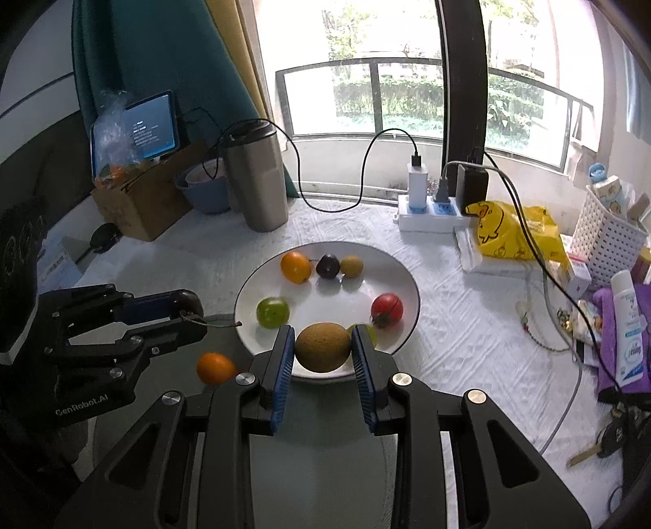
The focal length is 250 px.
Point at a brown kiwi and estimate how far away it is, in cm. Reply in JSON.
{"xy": [322, 347], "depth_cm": 11.0}
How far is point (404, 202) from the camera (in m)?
0.362
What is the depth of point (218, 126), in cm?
49.9
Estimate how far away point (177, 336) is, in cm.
12.6
